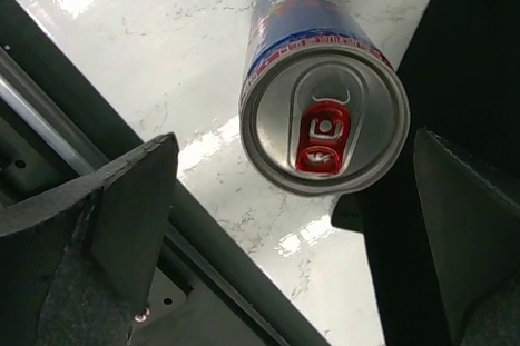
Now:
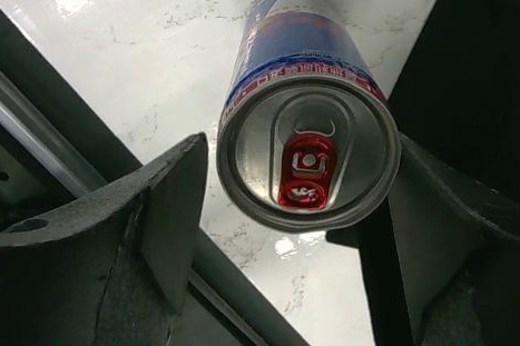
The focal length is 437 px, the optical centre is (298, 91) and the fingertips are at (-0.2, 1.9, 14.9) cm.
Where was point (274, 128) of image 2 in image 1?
[294, 96]
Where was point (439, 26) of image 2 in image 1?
[437, 14]
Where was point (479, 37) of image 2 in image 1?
[476, 23]
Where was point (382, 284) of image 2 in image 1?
[388, 267]
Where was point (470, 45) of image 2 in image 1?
[468, 31]
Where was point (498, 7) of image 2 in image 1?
out of view
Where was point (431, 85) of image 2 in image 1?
[431, 71]
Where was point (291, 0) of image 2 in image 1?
out of view
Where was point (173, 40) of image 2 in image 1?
[182, 31]
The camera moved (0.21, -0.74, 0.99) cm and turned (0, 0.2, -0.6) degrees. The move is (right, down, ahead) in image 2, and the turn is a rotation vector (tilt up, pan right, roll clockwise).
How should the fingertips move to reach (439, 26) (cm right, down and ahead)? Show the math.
Same point in image 1: (437, 14)
Lens distortion: small
Without the rotation = (437, 14) rotated by (0, -0.2, 0.6) degrees = (436, 16)
Disparity in y = 16 - 26 = -10 px
Pixels from centre = 16 - 91 = -75 px
Depth = (focal length · move down - pixels from centre · move ahead) / disparity = (437 · (-0.74) - (-75) · 0.99) / (-10) = (-323.38 - (-74.25)) / (-10) = -249.13 / (-10) = 24.9 cm
Right of the camera = (x - centre x) · depth / focal length = (439 - 298) · 24.9 / 437 = 8.0 cm
Down from the camera = (y - centre y) · depth / focal length = (26 - 91) · 24.9 / 437 = -3.7 cm
From the fingertips = (right, down, depth) - fingertips = (8.0, -3.7, 24.9) - (-0.2, 1.9, 14.9) = (8.2, -5.6, 10.0) cm
Between the fingers? no
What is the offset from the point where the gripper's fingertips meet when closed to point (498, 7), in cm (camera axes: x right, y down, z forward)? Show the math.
Same point in image 1: out of view, so can't triangulate
Depth ≈ 20.7 cm
Right of the camera = (x - centre x) · depth / focal length = (498 - 298) · 20.7 / 437 = 9.5 cm
Down from the camera = (y - centre y) · depth / focal length = (7 - 91) · 20.7 / 437 = -4.0 cm
From the fingertips = (right, down, depth) - fingertips = (9.5, -4.0, 20.7) - (-0.2, 1.9, 14.9) = (9.7, -5.9, 5.8) cm
Between the fingers? no
